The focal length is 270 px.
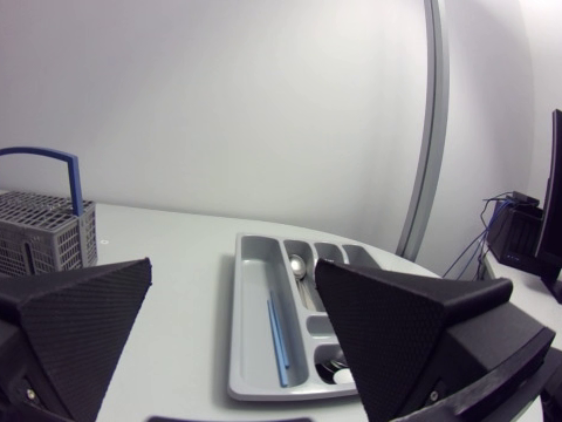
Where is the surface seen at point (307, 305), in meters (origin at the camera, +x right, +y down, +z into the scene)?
(0.047, 0.154, 0.419)

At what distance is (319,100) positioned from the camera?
0.769 metres

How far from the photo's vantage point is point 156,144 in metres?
0.702

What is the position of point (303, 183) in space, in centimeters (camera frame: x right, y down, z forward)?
(7.3, -8.6, 84.1)

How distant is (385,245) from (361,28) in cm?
79.7

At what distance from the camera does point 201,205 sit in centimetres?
79.1

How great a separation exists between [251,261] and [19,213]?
443 mm

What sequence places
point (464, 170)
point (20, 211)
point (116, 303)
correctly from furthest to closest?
point (464, 170), point (20, 211), point (116, 303)

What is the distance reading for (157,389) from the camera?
0.211m

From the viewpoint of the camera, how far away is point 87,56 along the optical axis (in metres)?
0.556

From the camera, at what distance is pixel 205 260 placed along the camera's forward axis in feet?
1.676

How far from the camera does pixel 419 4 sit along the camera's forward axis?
2.379ft

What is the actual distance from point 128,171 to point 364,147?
2.508ft

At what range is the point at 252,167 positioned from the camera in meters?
0.789

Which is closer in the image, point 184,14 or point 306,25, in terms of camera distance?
point 184,14

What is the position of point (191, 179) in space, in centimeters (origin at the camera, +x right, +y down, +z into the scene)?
(-26.6, -9.2, 75.9)

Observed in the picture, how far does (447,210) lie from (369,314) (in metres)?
1.164

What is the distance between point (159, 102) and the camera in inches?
26.23

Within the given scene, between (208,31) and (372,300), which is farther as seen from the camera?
(208,31)

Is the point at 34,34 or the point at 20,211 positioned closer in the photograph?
the point at 20,211

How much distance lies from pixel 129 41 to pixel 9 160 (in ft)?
2.062

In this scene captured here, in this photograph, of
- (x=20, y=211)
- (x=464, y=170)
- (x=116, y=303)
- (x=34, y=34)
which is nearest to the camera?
(x=116, y=303)

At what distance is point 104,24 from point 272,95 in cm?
59.4
